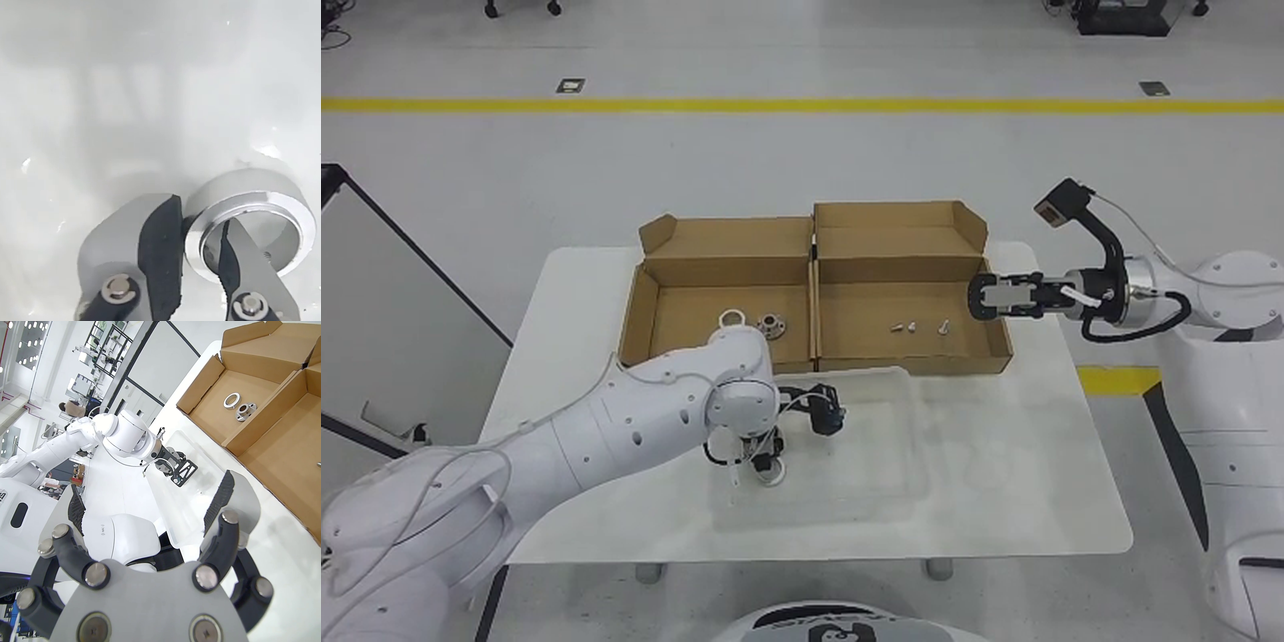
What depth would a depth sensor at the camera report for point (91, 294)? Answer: 8.8 centimetres.
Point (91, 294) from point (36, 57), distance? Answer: It comes to 6.6 centimetres.
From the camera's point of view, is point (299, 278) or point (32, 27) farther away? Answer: point (299, 278)
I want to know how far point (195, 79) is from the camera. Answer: Maybe 9.4 centimetres.
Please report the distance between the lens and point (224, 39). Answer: Close to 8.8 centimetres.
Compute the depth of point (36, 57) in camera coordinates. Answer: I'd estimate 9.1 centimetres.
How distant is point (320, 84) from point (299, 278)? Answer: Looks like 8.8 centimetres.
